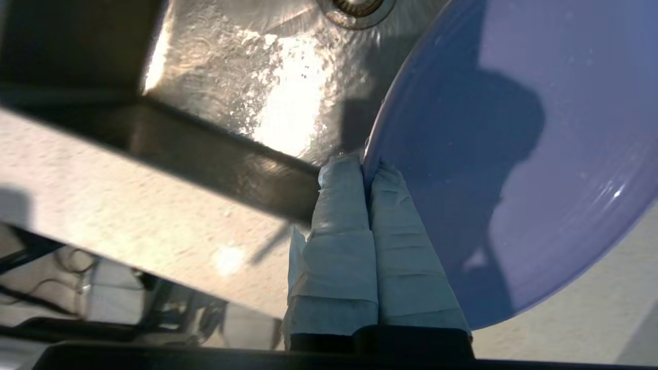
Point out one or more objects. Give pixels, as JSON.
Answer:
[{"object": "plate", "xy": [539, 128]}, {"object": "wet sink", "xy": [256, 76]}]

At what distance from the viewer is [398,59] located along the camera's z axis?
1.563 feet
